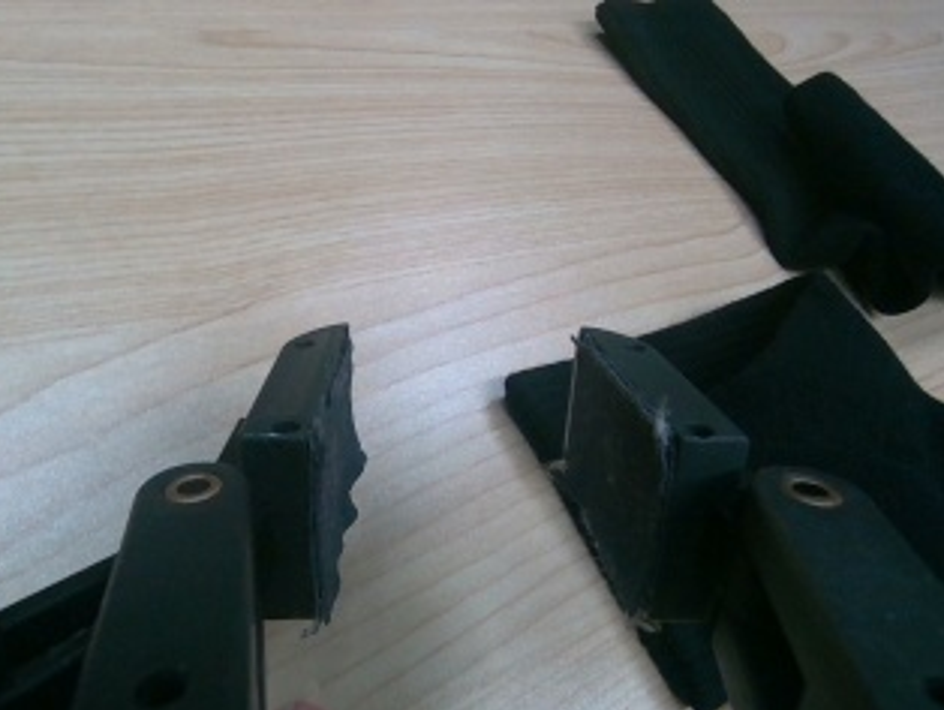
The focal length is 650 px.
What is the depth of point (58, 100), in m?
0.158
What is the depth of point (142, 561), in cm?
6.1
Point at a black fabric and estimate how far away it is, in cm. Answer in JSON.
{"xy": [852, 203], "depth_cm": 20.2}
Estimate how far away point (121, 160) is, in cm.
15.4
